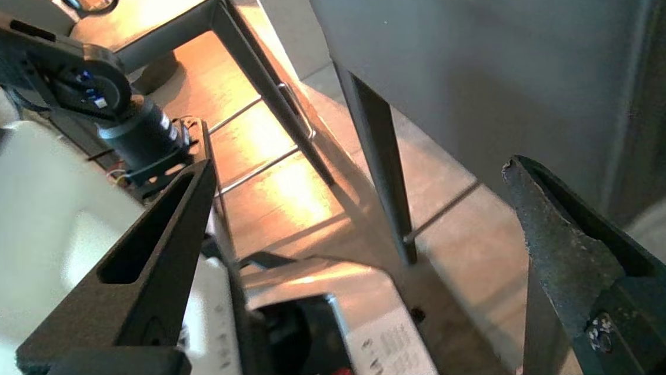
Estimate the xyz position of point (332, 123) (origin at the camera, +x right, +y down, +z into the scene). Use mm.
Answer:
(0, -206, 1227)

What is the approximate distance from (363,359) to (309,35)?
46.55 inches

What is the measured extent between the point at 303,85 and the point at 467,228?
2.856 feet

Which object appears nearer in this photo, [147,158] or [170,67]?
[147,158]

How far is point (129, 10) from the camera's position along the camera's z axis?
2.559 ft

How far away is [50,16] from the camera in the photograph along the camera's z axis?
0.853 metres

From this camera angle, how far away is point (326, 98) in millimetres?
1328

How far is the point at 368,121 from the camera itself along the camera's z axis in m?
0.527

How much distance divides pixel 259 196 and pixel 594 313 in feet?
3.613

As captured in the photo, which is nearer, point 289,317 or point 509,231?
point 289,317

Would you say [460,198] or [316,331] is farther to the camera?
[460,198]

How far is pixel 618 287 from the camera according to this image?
0.071 metres

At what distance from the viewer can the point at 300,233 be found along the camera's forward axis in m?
1.000

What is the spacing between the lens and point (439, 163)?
97.7 centimetres

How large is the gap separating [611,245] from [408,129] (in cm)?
103.9

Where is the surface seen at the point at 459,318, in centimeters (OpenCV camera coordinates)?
(24.5, 25.3, 72.7)

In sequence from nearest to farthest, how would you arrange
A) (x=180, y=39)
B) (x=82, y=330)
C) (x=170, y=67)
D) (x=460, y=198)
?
1. (x=82, y=330)
2. (x=180, y=39)
3. (x=460, y=198)
4. (x=170, y=67)

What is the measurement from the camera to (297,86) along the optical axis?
4.744ft

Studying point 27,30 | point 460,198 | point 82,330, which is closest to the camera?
point 82,330

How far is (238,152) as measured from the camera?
131.6 centimetres

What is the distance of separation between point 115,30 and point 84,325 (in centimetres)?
85.3

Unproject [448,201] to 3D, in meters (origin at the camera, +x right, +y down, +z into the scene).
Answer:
(0.275, 0.034, 0.895)

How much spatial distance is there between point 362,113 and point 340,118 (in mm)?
730
